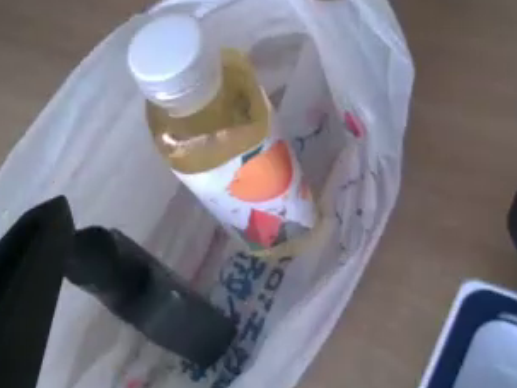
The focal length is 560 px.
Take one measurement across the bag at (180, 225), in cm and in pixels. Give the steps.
True span ≈ 20.7 cm
Edges: (35, 123), (330, 330)
Span in pixels = √((330 − 35)² + (330 − 123)²) = 360 px
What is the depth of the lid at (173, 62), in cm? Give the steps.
True span ≈ 4.3 cm
Edges: (149, 23), (200, 105)
Span in pixels = √((200 − 149)² + (105 − 23)²) = 97 px
Distance from the camera = focal length × true span / span in pixels = 560 × 4.3 / 97 = 24.8 cm
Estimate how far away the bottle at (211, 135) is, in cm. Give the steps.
True span ≈ 5.9 cm
Edges: (166, 158), (269, 106)
Span in pixels = √((269 − 166)² + (158 − 106)²) = 115 px
Distance from the camera = focal length × true span / span in pixels = 560 × 5.9 / 115 = 28.7 cm
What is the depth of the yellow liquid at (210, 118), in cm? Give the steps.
True span ≈ 6.1 cm
Edges: (161, 153), (258, 84)
Span in pixels = √((258 − 161)² + (153 − 84)²) = 119 px
Distance from the camera = focal length × true span / span in pixels = 560 × 6.1 / 119 = 28.7 cm
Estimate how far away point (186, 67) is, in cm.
24.3
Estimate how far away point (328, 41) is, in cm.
38.3
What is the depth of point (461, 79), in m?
0.416
